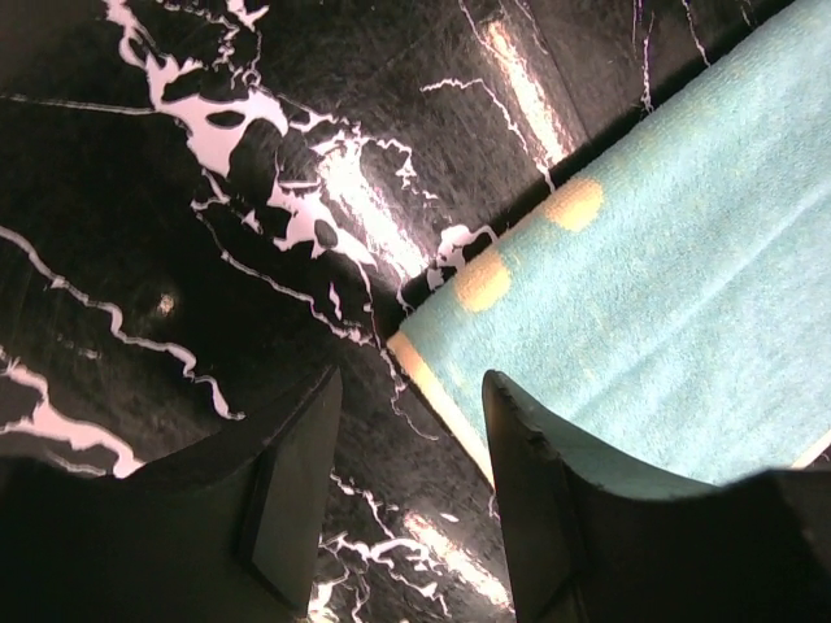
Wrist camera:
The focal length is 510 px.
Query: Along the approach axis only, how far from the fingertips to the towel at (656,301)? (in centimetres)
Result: 5.7 cm
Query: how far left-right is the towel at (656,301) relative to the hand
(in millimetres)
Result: 99 mm right
